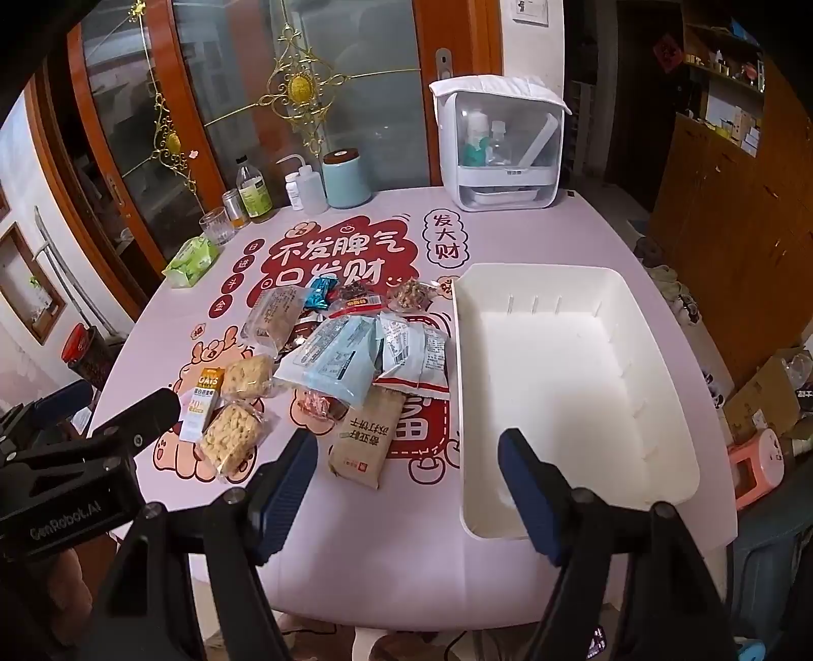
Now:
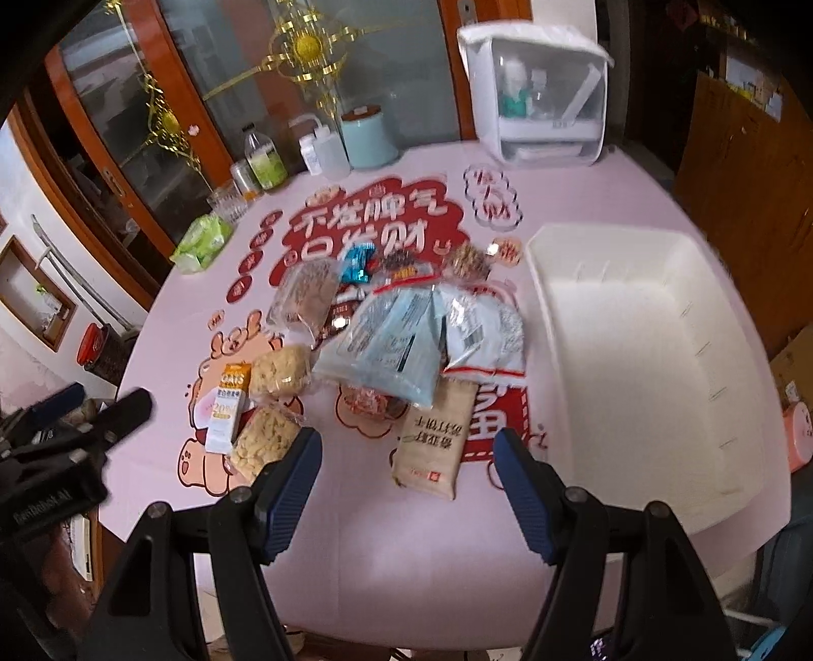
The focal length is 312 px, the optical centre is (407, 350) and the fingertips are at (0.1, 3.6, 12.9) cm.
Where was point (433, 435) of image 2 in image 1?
[364, 434]
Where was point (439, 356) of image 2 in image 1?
[373, 370]
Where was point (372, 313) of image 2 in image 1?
[325, 333]
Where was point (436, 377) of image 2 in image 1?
[368, 386]
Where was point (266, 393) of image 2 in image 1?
[235, 392]
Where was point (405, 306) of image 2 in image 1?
[352, 329]
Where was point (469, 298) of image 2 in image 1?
[402, 324]
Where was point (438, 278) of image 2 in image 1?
[383, 307]
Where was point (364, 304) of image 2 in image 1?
[320, 326]
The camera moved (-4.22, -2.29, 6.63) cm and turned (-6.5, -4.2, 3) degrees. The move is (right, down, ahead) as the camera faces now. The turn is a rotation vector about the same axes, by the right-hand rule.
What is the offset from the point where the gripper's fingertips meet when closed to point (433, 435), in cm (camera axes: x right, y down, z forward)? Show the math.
Match in image 1: (364, 434)
Lens distortion: small
Corrected for the turn = (364, 434) rotated by (6.5, 4.2, -3) degrees = (391, 398)
Parallax in x = 391 - 433 = -42 px
Pixels from centre = 391 - 407 = -16 px
Depth = (focal length * move right - pixels from centre * move ahead) / parallax = (312 * (-4.22) - (-16) * 6.63) / (-42) = (-1316.64 - (-106.08)) / (-42) = -1210.56 / (-42) = 28.8 cm
Right of the camera: about 2.5 cm
Down from the camera: about 8.2 cm
From the fingertips = (right, down, depth) - fingertips = (2.5, 8.2, 28.8) - (0.1, 3.6, 12.9) = (2.4, 4.6, 15.9) cm
Between the fingers? no
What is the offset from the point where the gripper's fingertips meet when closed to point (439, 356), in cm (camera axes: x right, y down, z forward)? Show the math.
Match in image 1: (373, 370)
Lens distortion: small
Corrected for the turn = (373, 370) rotated by (6.5, 4.2, -3) degrees = (396, 336)
Parallax in x = 396 - 439 = -43 px
Pixels from centre = 396 - 407 = -11 px
Depth = (focal length * move right - pixels from centre * move ahead) / parallax = (312 * (-4.22) - (-11) * 6.63) / (-43) = (-1316.64 - (-72.93)) / (-43) = -1243.71 / (-43) = 28.9 cm
Right of the camera = (x - centre x) * depth / focal length = (439 - 407) * 28.9 / 312 = 3.0 cm
Down from the camera = (y - centre y) * depth / focal length = (356 - 350) * 28.9 / 312 = 0.6 cm
From the fingertips = (right, down, depth) - fingertips = (3.0, 0.6, 28.9) - (0.1, 3.6, 12.9) = (2.9, -3.0, 16.0) cm
Between the fingers? no
